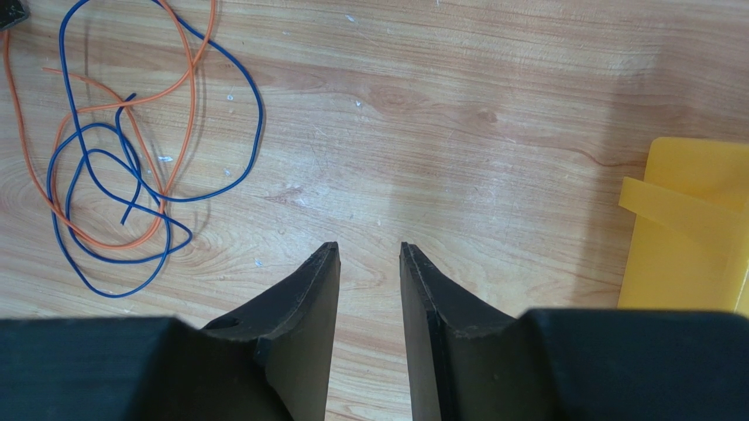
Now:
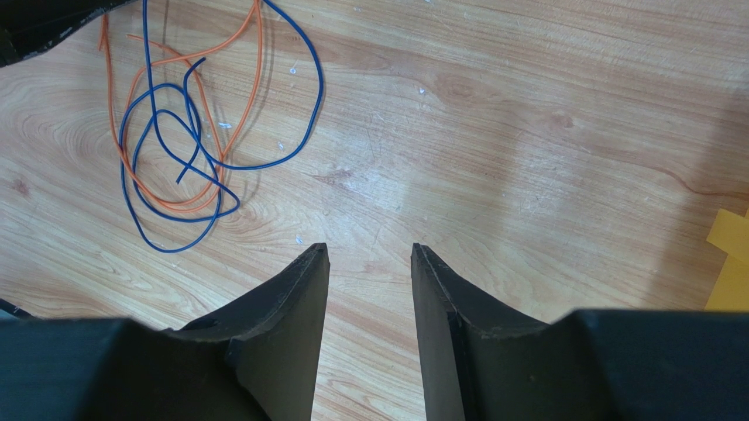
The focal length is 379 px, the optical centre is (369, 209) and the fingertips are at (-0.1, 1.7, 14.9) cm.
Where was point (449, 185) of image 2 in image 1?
[396, 188]
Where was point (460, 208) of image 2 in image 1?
[409, 208]
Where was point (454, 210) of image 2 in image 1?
[405, 211]
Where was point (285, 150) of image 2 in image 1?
[233, 176]
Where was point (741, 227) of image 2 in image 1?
[643, 190]
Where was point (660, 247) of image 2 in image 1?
[584, 217]
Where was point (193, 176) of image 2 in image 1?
[138, 215]
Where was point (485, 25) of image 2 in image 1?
[407, 38]
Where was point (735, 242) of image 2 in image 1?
[640, 203]
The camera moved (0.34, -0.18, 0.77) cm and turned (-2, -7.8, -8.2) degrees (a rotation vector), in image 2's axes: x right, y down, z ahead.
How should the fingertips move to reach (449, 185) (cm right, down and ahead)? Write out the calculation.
Same point in image 1: (396, 188)
Lens distortion: small
Corrected for the turn = (396, 188) rotated by (2, 7.8, 8.2) degrees = (452, 182)
Parallax in x = 452 − 449 = 3 px, too small to triangulate
Estimated depth ≈ 18.6 cm
Right of the camera = (x − centre x) × depth / focal length = (449 − 369) × 18.6 / 379 = 3.9 cm
Down from the camera = (y − centre y) × depth / focal length = (185 − 209) × 18.6 / 379 = -1.2 cm
From the fingertips = (right, down, depth) − fingertips = (3.9, -1.2, 18.6) − (-0.1, 1.7, 14.9) = (4.0, -2.9, 3.7) cm
Between the fingers? no
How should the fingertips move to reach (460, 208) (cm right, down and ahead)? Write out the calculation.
Same point in image 1: (409, 208)
Lens distortion: small
Corrected for the turn = (409, 208) rotated by (2, 7.8, 8.2) degrees = (463, 204)
Parallax in y = 204 − 208 = -4 px, too small to triangulate
Estimated depth ≈ 18.7 cm
Right of the camera = (x − centre x) × depth / focal length = (460 − 369) × 18.7 / 379 = 4.5 cm
Down from the camera = (y − centre y) × depth / focal length = (208 − 209) × 18.7 / 379 = 0.0 cm
From the fingertips = (right, down, depth) − fingertips = (4.5, 0.0, 18.7) − (-0.1, 1.7, 14.9) = (4.6, -1.7, 3.8) cm
Between the fingers? no
